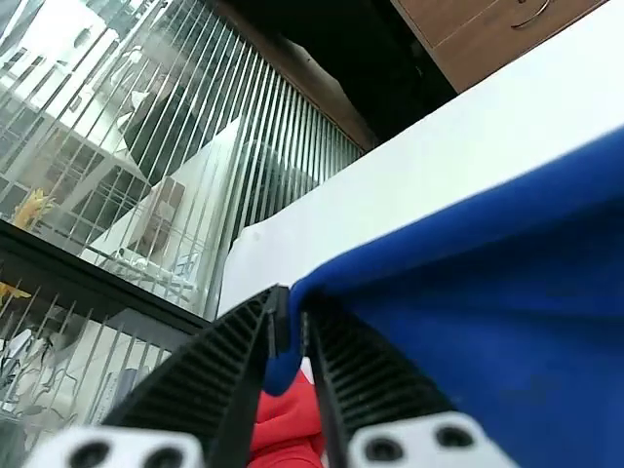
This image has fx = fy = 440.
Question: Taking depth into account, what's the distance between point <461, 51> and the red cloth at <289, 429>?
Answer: ~1.365 meters.

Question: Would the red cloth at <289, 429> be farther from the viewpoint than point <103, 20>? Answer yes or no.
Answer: No.

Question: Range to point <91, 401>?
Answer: ~0.579 meters.

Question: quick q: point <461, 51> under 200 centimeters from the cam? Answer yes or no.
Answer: Yes.

